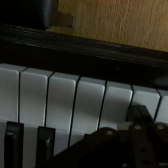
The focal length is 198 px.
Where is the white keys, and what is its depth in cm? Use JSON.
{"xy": [60, 102], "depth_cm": 16.8}
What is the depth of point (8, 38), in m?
0.172
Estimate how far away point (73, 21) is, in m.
0.797
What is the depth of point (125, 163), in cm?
12.7
